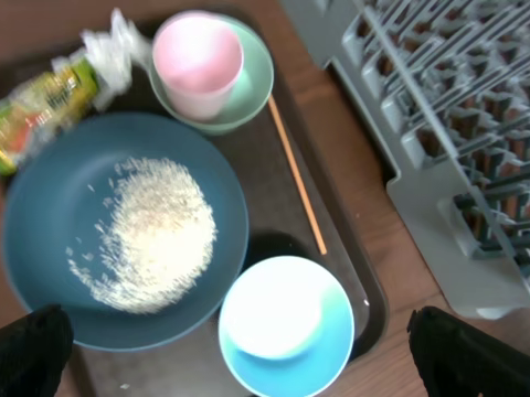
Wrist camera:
Sorting the image centre and the rice by x descending, which comes first, the centre or the object?
The centre.
To push the rice out of the shot without it ever being centred, should the camera turn right or left?
Right.
